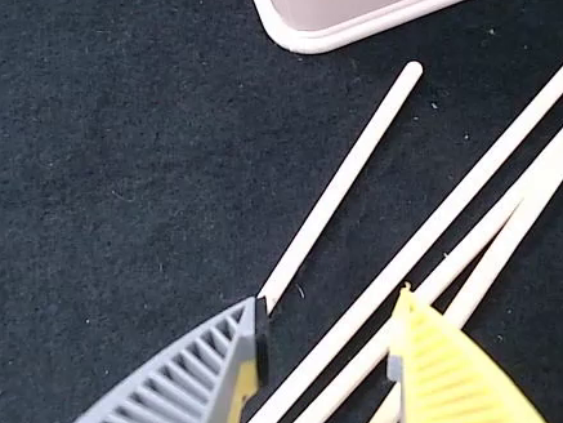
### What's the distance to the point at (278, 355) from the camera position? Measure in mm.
Approximately 161 millimeters

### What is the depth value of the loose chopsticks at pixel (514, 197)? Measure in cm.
Approximately 16 centimeters

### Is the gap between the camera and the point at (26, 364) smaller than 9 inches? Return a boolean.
True

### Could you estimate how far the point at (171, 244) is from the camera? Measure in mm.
Approximately 179 millimeters

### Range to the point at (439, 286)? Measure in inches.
Approximately 6 inches

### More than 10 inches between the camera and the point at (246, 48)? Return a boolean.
False

